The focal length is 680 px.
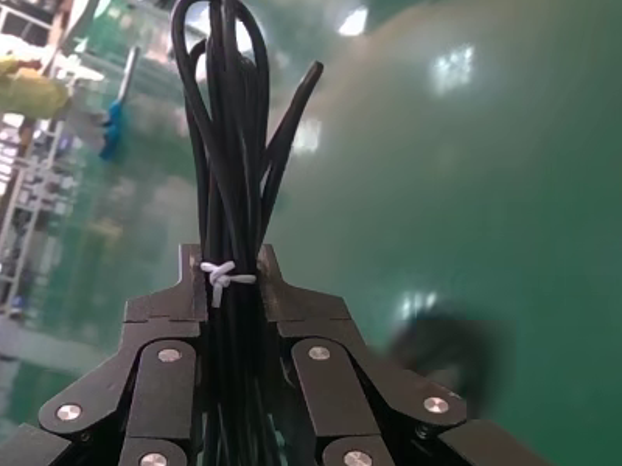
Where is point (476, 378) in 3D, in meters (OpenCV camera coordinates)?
(0.166, 0.151, 0.736)

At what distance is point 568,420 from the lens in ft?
2.116

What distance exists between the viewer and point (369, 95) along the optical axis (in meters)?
1.076

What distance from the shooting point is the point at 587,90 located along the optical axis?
74.7 cm

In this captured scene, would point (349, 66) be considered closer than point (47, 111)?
Yes

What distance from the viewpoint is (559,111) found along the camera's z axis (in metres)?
0.767

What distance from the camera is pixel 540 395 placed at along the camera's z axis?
0.675 m

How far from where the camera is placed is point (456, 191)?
0.857 metres

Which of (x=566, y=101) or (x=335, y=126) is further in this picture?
(x=335, y=126)

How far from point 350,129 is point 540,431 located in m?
0.572

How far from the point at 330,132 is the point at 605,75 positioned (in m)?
0.475

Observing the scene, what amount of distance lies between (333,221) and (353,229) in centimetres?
5.9

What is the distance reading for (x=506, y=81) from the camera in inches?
33.18

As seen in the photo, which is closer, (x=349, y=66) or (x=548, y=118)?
(x=548, y=118)

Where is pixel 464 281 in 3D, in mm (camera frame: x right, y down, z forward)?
(165, 55, 795)

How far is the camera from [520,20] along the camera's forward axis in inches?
33.72

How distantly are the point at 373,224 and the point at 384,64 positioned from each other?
26.6 centimetres

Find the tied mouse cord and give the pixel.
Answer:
(230, 120)
